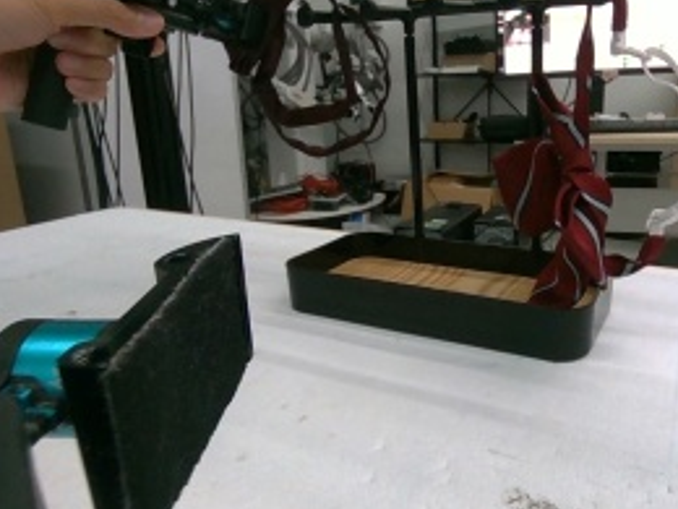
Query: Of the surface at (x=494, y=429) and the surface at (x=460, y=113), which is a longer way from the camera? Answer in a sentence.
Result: The surface at (x=460, y=113) is more distant.
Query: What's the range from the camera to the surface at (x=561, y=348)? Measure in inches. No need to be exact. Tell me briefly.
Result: 11 inches, roughly.
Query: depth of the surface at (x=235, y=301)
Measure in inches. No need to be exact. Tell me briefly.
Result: Somewhere near 4 inches.
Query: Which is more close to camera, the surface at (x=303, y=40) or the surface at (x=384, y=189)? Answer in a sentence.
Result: The closer one is the surface at (x=303, y=40).
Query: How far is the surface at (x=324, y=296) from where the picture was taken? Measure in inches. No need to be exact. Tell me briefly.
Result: 14 inches, roughly.
